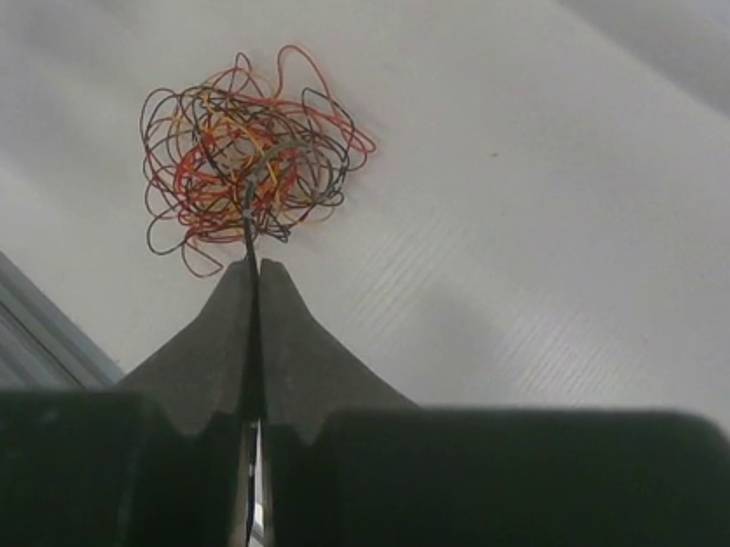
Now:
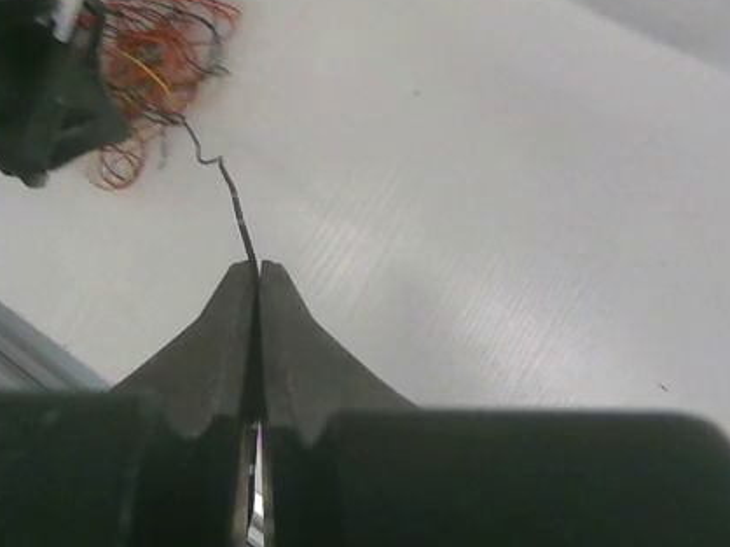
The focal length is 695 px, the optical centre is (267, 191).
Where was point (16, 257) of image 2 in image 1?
[79, 268]
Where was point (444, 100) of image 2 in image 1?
[521, 165]
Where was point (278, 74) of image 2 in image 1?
[355, 119]
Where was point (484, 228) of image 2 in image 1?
[548, 299]
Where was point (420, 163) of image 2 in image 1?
[488, 225]
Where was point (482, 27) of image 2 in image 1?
[569, 95]
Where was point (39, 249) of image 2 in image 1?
[102, 262]
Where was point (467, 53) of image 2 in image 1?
[549, 120]
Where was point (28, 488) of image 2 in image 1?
on the gripper
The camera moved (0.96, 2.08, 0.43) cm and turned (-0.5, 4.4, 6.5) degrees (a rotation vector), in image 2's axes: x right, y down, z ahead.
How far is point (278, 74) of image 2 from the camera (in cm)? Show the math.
Same point in image 1: (355, 119)
Lens distortion: small
With the camera's turn undone = (355, 119) rotated by (0.5, -4.4, -6.5) degrees = (292, 107)
Shift in y = 107 - 74 = 33 px
Pixels from centre = 107 - 191 = -84 px
Depth = (focal length * move down - pixels from centre * move ahead) / shift = (695 * 2.08 - (-84) * 0.43) / 33 = (1445.6 - (-36.12)) / 33 = 1481.72 / 33 = 44.9 cm
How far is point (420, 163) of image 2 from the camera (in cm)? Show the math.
Same point in image 1: (488, 225)
Lens distortion: small
With the camera's turn undone = (488, 225) rotated by (0.5, -4.4, -6.5) degrees = (433, 197)
Shift in y = 197 - 163 = 34 px
Pixels from centre = 197 - 191 = 6 px
Depth = (focal length * move down - pixels from centre * move ahead) / shift = (695 * 2.08 - 6 * 0.43) / 34 = (1445.6 - 2.58) / 34 = 1443.02 / 34 = 42.4 cm
